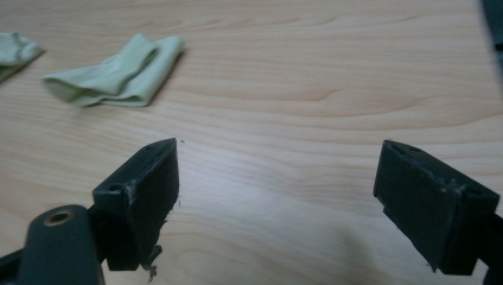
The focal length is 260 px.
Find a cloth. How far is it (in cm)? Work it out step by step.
Pixel: (121, 82)
Endpoints: (68, 102), (181, 51)
Size in the image = √((181 − 68)² + (102 − 51)²) = 124 px
Actual size ≈ 10.5 cm
Distance = focal length × actual size / size in the image = 260 × 10.5 / 124 = 22.0 cm
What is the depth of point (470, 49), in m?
0.177
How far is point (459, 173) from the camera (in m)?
0.068
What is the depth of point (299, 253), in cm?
11.6
